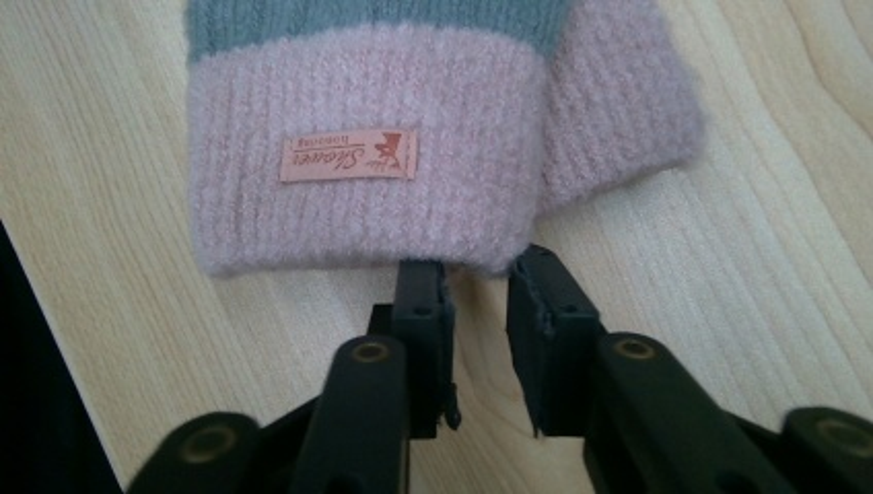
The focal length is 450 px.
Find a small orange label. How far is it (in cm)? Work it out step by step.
Position in the image: (373, 153)
Endpoints: (282, 157), (416, 153)
Size in pixels = sqrt((416 - 282)^2 + (157 - 153)^2) = 134 px
Physical size ≈ 3.1 cm
Depth = focal length * physical size / size in pixels = 450 * 3.1 / 134 = 10.4 cm
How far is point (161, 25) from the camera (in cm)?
12.5
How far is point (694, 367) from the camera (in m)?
0.123
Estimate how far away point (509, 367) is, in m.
0.123
